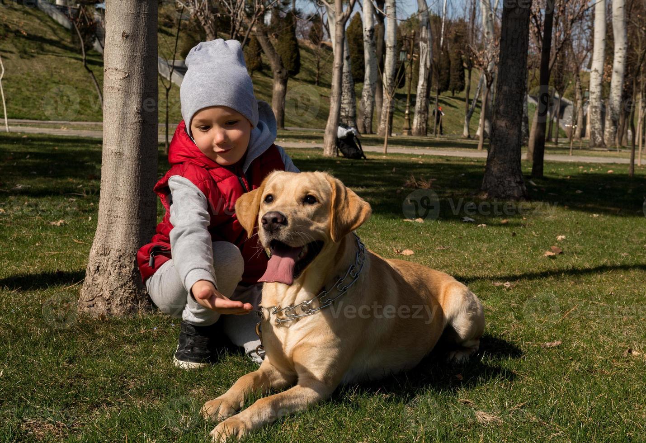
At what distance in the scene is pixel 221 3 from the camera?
19.4 meters

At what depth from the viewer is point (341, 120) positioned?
84.0ft

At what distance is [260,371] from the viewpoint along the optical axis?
3.15 meters

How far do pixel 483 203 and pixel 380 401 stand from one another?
7810mm

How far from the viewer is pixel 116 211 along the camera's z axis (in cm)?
422

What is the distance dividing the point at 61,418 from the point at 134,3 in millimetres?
2806

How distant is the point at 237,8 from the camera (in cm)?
1559

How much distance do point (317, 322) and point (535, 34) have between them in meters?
19.8

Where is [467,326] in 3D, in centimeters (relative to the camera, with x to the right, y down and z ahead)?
(96, 70, 383)

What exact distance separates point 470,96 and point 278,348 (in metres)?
69.1

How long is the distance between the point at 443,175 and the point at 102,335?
11260 mm

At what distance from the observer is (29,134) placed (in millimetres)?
17406

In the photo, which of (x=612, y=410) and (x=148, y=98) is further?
(x=148, y=98)

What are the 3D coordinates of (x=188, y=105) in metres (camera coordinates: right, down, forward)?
(-0.79, -0.68, 3.39)

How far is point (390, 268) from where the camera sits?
3.64 m

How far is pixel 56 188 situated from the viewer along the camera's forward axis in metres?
9.27

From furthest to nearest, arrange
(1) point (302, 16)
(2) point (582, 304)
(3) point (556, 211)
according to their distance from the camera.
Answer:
(1) point (302, 16) → (3) point (556, 211) → (2) point (582, 304)

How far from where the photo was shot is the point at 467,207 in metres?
10.2

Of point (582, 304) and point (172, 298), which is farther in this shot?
point (582, 304)

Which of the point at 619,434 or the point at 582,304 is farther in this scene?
the point at 582,304

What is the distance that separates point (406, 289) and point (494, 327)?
1.27 metres

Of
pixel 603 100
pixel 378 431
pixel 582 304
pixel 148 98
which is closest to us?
pixel 378 431

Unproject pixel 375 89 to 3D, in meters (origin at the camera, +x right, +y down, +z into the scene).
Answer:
(2.86, -7.21, 31.39)
